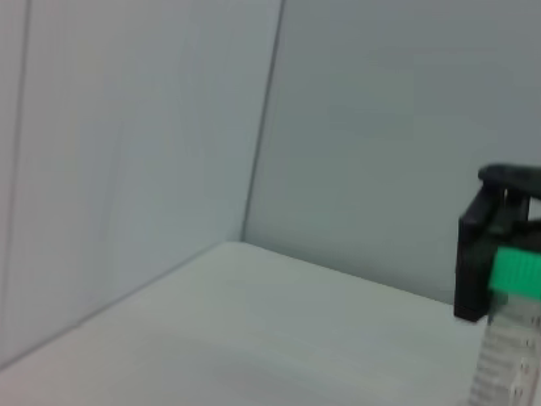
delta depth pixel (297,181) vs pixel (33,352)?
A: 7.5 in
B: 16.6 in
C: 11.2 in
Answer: C
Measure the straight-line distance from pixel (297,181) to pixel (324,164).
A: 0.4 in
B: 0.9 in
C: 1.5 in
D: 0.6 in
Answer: C
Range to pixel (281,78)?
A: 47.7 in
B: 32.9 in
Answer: B
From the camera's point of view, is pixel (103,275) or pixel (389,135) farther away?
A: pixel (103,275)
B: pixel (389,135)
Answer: B
